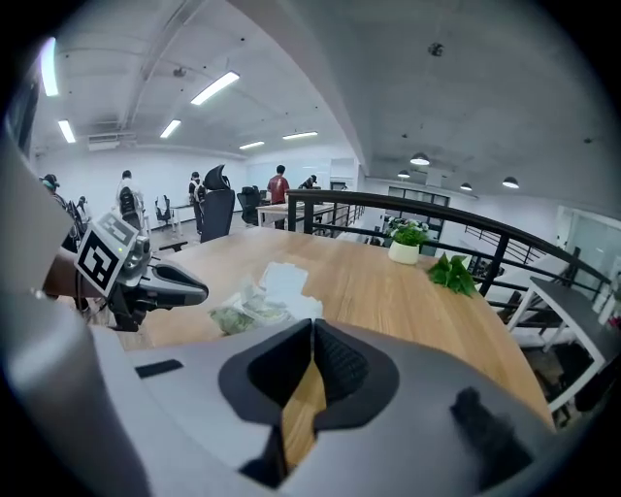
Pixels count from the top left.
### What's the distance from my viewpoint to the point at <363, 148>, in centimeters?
Around 322.5 cm.

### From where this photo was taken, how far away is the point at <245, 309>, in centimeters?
Around 21.1 cm.

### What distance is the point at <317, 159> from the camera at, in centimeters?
Around 501.2 cm.

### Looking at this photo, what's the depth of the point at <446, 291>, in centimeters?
Around 36.8 cm.

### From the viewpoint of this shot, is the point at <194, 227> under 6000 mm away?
Yes.

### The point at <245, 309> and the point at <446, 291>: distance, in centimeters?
Around 56.3 cm.

